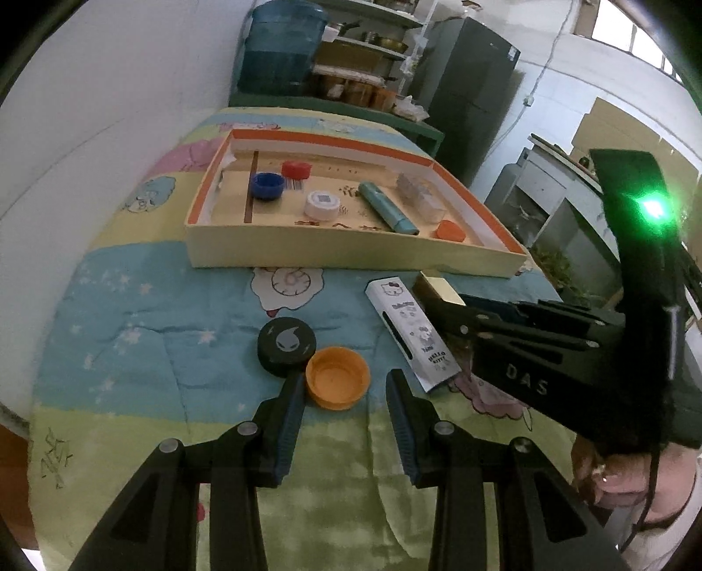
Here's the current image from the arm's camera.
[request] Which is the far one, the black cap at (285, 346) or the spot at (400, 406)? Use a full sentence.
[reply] Between the spot at (400, 406) and the black cap at (285, 346), the one that lies farther from the camera is the black cap at (285, 346).
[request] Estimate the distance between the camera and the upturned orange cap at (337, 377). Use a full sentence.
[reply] The upturned orange cap at (337, 377) appears at a camera distance of 126 millimeters.
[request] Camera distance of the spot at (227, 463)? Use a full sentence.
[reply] The camera is separated from the spot at (227, 463) by 59 millimeters.
